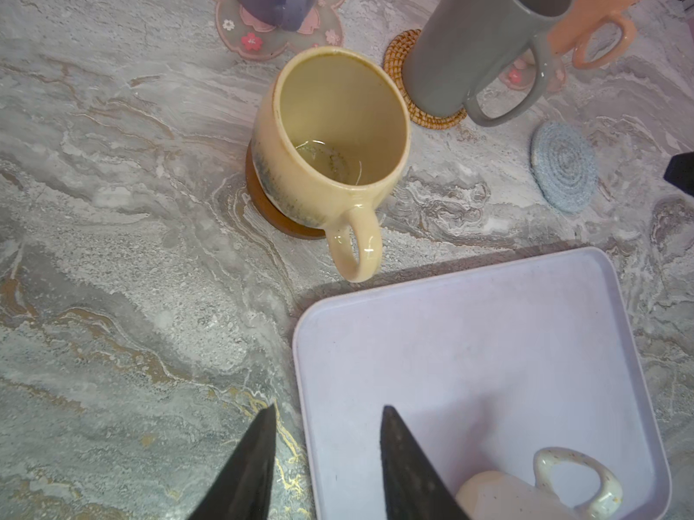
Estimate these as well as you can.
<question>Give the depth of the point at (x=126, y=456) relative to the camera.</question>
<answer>Roughly 18.7 cm from the viewpoint.</answer>
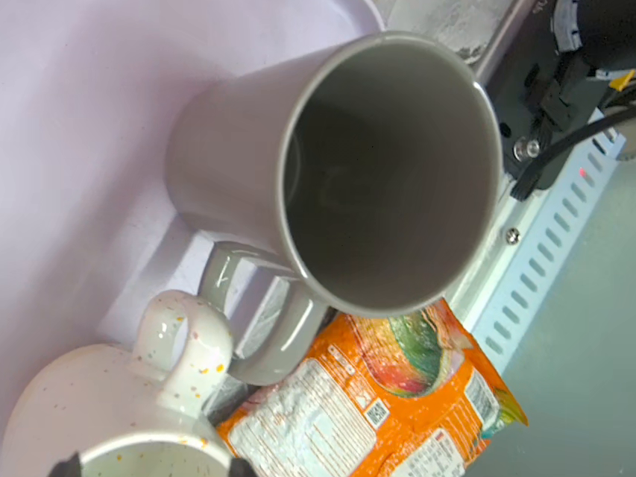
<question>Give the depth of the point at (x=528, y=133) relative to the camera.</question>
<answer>Roughly 35.5 cm from the viewpoint.</answer>
